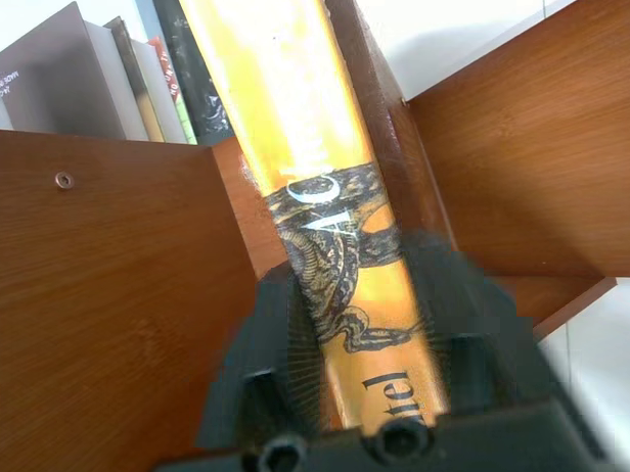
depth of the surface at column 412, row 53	13.5 in
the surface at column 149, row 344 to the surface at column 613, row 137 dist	11.0 in
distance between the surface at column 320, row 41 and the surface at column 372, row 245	1.7 in
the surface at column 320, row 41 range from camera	3.3 in
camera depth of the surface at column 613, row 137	8.7 in
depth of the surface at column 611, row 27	8.4 in
